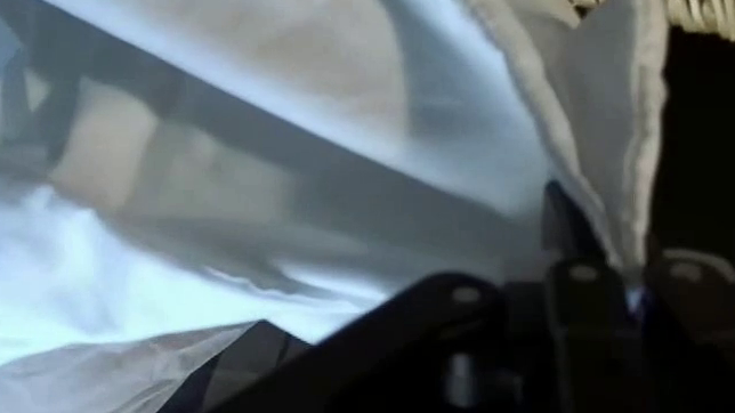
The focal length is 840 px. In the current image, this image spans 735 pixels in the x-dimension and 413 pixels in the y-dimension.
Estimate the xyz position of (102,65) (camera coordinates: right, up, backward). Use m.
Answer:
(-0.073, 0.039, -0.235)

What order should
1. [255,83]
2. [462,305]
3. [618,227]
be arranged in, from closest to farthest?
[462,305], [618,227], [255,83]

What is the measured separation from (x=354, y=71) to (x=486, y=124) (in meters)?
0.035

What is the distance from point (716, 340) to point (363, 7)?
0.116m

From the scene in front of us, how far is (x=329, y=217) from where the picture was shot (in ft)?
0.670

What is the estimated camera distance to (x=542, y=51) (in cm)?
17.6

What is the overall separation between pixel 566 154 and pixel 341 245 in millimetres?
64

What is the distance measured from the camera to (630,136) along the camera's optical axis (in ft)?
0.500

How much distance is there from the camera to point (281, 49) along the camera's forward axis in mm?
194

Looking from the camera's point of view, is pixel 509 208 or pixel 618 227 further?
pixel 509 208

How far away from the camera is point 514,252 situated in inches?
6.99

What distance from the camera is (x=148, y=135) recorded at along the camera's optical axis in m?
0.231

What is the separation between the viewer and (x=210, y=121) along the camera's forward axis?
0.222 metres

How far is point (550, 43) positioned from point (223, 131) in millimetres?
89

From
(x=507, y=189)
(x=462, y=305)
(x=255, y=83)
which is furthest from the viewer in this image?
(x=255, y=83)

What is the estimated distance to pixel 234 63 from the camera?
198 millimetres

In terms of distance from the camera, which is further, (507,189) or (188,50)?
(188,50)

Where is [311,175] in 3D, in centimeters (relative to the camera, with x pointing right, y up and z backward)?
(-1.4, 0.8, -20.7)

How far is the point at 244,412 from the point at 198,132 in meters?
0.136

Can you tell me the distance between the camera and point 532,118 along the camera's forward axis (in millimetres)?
167

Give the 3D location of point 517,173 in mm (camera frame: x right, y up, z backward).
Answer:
(31, 7, -173)

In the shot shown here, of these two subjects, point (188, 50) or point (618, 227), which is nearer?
point (618, 227)

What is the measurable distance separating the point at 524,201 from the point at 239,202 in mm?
79
